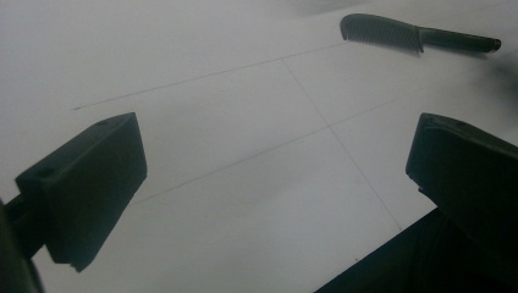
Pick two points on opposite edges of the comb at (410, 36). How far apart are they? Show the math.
Actual span ≈ 21.3 cm
Edges: (341, 24), (495, 51)
Span in the image = √((495 − 341)² + (51 − 24)²) = 156 px
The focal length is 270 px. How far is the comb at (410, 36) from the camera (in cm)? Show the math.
Distance from the camera = focal length × actual span ÷ span in the image = 270 × 21.3 ÷ 156 = 36.9 cm
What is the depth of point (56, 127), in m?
0.20
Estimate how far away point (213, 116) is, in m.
0.23
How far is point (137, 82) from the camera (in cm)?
23.3
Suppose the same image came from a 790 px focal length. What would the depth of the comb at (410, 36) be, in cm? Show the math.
Distance from the camera = focal length × actual span ÷ span in the image = 790 × 21.3 ÷ 156 = 107.9 cm
